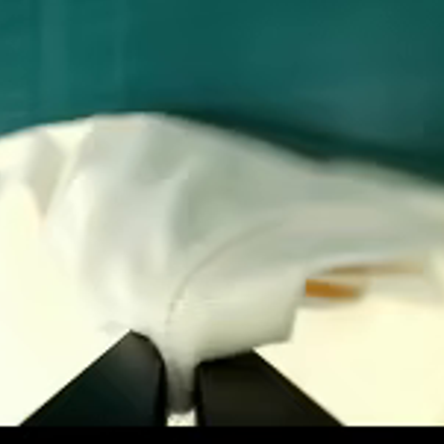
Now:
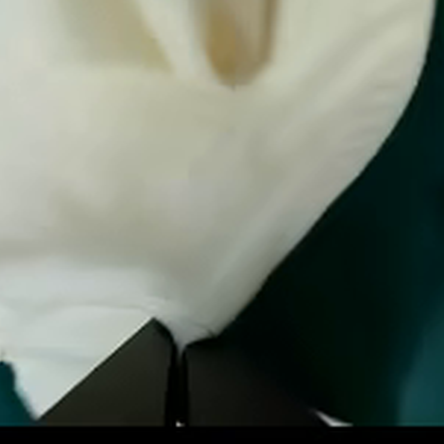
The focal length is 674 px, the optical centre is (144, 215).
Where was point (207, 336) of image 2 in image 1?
on the gripper
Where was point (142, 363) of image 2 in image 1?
on the gripper
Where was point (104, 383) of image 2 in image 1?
on the gripper
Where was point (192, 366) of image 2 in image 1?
on the gripper
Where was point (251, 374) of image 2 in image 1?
on the gripper
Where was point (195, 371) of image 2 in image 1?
on the gripper
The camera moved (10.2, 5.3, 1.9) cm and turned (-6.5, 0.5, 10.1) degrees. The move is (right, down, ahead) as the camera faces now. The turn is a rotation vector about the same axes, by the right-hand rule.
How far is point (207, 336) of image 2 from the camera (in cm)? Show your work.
In image 1: it moves with the camera, so can't triangulate
Depth: about 17.0 cm
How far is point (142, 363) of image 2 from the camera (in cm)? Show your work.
In image 1: it moves with the camera, so can't triangulate
Depth: about 15.4 cm
